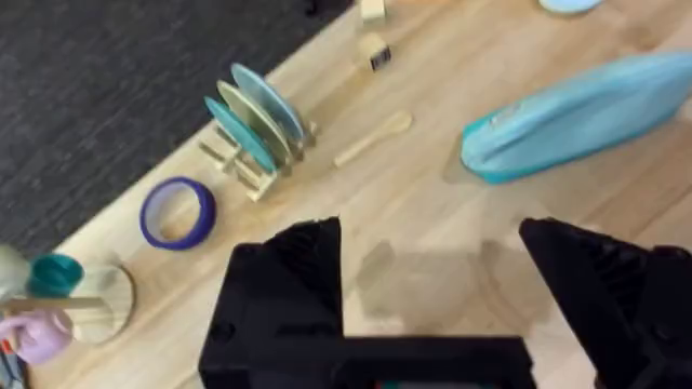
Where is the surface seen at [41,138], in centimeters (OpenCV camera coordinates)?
(-139.0, -27.5, 181.4)

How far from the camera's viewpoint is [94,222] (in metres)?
0.56

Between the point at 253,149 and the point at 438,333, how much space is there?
0.28 m

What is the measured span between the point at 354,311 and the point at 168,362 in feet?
0.78

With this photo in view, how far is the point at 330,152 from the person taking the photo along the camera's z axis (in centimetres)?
50.3

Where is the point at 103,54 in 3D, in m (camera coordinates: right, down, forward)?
(-1.135, -0.682, 1.863)

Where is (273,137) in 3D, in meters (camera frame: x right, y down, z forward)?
(-0.079, -0.068, 0.442)

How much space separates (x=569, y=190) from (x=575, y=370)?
0.18m

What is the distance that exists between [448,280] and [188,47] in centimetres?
172.4

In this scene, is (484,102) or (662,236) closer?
(662,236)

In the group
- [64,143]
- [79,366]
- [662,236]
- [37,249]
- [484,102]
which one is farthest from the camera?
[64,143]

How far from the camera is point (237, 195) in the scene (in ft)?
1.70

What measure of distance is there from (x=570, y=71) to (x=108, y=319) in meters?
0.64

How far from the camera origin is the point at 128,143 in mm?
1695

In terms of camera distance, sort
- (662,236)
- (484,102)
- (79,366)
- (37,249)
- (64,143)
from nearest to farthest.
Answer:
1. (662,236)
2. (484,102)
3. (79,366)
4. (37,249)
5. (64,143)

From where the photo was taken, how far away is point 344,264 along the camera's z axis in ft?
1.51

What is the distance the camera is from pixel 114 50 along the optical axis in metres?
1.85

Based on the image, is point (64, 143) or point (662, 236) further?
point (64, 143)

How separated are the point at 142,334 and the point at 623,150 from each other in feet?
1.98

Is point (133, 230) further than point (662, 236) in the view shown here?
Yes

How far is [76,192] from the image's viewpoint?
5.548 feet

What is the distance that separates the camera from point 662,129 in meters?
0.42

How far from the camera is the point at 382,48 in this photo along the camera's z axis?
49.2 centimetres
